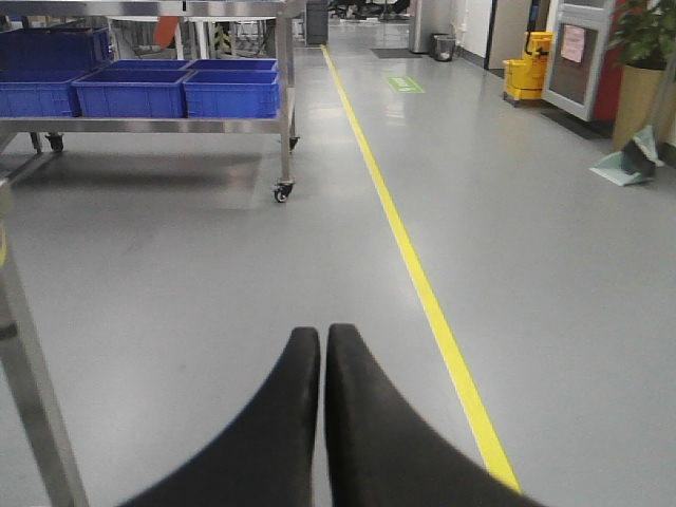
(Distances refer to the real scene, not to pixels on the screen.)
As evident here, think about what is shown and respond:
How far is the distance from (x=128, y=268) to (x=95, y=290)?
6.13 inches

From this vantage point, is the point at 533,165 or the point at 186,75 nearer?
the point at 186,75

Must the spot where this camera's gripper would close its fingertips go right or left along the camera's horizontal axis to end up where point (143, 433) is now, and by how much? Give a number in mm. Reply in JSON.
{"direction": "left", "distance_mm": 442}

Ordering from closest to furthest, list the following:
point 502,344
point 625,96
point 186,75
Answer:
point 502,344 → point 186,75 → point 625,96

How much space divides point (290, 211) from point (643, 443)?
1.571 metres

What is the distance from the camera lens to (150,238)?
84.29 inches

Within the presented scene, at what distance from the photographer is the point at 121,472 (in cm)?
116.6

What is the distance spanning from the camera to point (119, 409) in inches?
52.39

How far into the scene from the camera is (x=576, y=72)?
3.570 m

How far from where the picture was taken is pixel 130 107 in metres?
2.319

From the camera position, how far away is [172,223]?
7.432 feet

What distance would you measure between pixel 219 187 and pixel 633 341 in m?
1.879

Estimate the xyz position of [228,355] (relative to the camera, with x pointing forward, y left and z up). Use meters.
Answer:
(1.518, 0.285, -0.364)

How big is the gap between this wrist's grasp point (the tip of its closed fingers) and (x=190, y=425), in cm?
129.3

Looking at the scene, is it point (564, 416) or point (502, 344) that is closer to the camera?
point (564, 416)

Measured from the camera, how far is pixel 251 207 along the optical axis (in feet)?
7.964

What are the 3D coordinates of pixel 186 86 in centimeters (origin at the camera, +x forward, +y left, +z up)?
(229.7, 61.5, 63.0)

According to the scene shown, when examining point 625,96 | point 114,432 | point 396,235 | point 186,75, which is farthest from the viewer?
point 625,96

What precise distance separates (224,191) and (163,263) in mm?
700

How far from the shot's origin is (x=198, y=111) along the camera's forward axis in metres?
2.346

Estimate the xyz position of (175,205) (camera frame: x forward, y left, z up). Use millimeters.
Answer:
(2425, 700, 113)

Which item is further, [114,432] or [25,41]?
[25,41]

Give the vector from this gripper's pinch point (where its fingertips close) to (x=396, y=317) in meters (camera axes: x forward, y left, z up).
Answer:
(1.572, -0.225, -0.254)

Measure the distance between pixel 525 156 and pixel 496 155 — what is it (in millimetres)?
165

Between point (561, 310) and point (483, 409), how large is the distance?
1.898ft

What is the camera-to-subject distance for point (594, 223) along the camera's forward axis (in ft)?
7.686

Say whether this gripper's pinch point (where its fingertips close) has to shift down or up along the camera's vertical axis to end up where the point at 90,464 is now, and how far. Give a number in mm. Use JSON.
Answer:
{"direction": "down", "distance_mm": 497}
